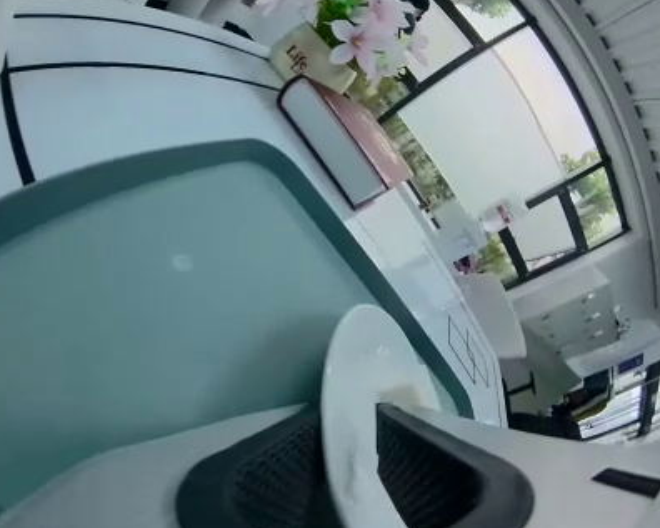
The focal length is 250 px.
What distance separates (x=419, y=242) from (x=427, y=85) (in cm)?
279.8

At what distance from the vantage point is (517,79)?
1.911 metres

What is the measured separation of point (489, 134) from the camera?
2.275 meters

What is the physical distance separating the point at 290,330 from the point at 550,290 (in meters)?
3.282

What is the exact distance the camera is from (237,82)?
0.226 m

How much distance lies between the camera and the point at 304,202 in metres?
0.201

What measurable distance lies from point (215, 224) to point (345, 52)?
254 mm

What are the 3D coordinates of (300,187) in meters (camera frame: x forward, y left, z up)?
(0.198, 0.024, 0.061)

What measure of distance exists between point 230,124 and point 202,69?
0.253 ft

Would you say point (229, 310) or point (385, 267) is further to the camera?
point (385, 267)

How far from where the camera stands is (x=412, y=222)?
0.450 metres

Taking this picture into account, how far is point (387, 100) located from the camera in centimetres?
251.6

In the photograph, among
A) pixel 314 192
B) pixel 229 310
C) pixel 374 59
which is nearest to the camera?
pixel 229 310

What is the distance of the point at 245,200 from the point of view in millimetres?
161

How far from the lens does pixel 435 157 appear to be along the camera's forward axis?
2.604 meters

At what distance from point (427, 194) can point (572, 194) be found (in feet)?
5.692

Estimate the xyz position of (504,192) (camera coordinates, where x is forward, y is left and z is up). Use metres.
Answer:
(2.456, -1.971, 0.856)

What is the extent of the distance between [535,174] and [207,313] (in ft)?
10.895

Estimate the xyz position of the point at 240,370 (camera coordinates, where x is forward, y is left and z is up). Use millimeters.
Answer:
(108, 42, -49)

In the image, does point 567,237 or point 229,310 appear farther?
point 567,237

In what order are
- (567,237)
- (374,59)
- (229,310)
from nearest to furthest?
(229,310)
(374,59)
(567,237)

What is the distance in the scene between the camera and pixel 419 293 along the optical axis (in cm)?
31.2

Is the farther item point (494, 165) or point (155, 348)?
point (494, 165)
